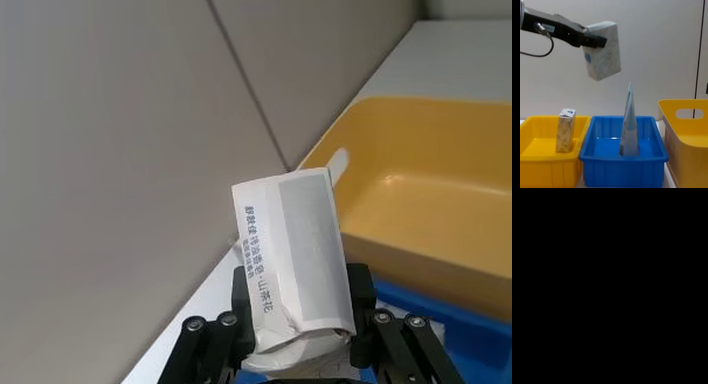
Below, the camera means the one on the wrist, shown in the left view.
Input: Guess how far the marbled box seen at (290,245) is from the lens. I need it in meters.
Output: 0.155
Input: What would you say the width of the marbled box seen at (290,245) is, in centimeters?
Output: 3.3
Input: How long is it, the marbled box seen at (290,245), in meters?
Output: 0.064
